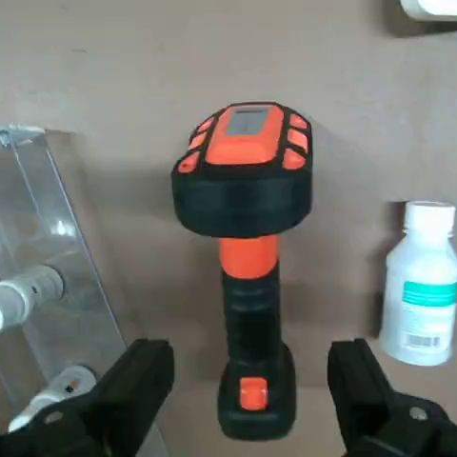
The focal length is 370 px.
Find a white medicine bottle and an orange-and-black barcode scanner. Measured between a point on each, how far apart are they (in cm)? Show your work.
White medicine bottle: at (425, 285), depth ≈ 21.9 cm
Orange-and-black barcode scanner: at (247, 248), depth ≈ 18.0 cm
Offset in the image plane ≈ 10.6 cm
Depth offset = 21.9 - 18.0 = 3.9 cm
Total distance = √(offset in the image plane² + depth offset²) = √(10.6² + 3.9²) = 11.3 cm
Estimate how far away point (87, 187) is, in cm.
26.0
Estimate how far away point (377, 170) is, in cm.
24.6
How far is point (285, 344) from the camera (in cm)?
27.4
